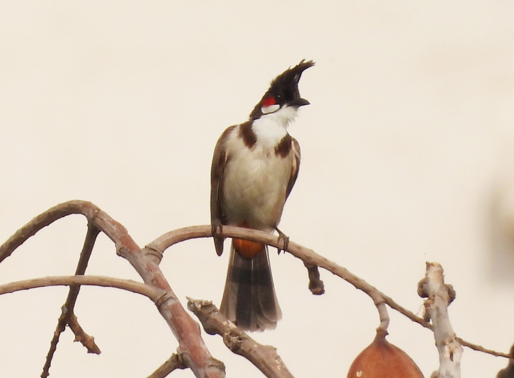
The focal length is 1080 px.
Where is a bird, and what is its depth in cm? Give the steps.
Position in the image: (256, 197)
Endpoints: (237, 326), (278, 75)
Size in the image = √((278 − 237)² + (326 − 75)²) = 254 px
Actual size ≈ 17.9 cm
Depth = focal length × actual size / size in the image = 1080 × 17.9 / 254 = 76.1 cm
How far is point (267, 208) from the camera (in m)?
0.768
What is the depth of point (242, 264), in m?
0.775
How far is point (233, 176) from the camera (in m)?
0.757
